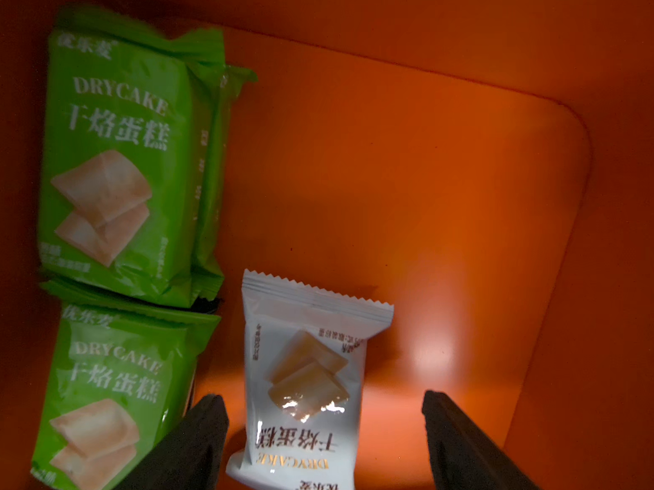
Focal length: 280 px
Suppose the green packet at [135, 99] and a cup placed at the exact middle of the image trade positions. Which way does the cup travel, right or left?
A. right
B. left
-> B
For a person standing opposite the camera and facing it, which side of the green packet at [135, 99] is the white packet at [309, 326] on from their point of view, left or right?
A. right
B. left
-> B
